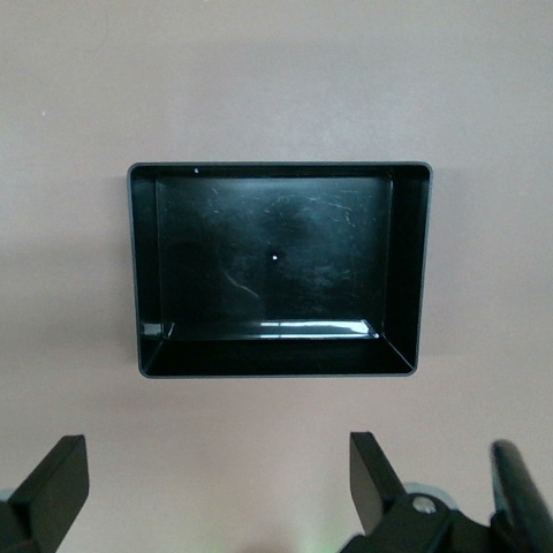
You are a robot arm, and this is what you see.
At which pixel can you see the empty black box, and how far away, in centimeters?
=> (139, 277), 51.2 cm
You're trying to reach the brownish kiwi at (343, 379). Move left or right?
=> not in this picture
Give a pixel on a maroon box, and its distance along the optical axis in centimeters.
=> not in view
